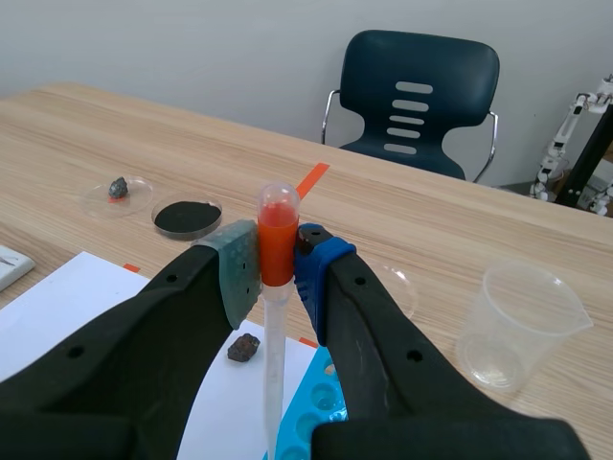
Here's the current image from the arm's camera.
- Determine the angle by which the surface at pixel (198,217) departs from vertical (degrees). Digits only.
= 88
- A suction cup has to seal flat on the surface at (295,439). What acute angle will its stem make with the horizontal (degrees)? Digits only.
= 77
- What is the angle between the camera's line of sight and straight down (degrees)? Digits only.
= 50
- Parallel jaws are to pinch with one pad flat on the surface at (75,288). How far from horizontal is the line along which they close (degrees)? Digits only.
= 89
